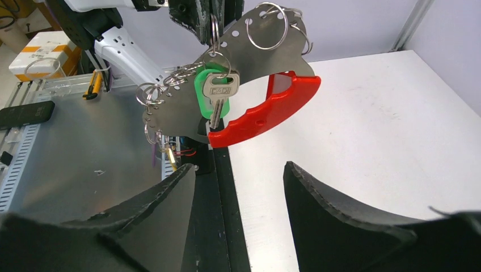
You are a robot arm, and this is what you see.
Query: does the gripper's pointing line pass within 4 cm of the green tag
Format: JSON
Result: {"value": true}
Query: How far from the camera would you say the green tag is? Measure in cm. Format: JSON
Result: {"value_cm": 16.5}
